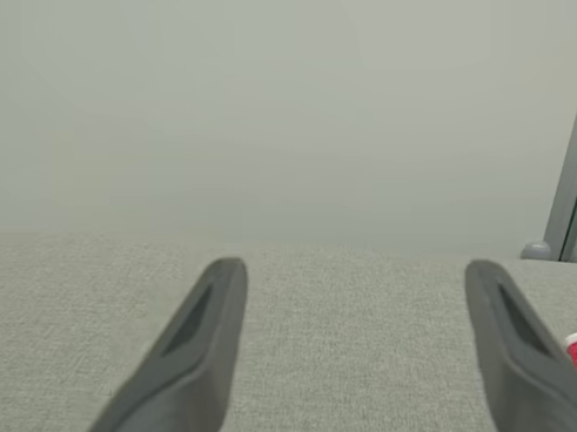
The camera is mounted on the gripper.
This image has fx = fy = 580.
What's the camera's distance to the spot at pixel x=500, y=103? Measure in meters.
I'd estimate 0.666 m.
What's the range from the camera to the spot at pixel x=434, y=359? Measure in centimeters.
It's about 31.6 cm away.
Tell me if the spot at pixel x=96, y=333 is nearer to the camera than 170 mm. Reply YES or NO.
NO.
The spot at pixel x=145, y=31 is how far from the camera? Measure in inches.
Its depth is about 27.5 in.
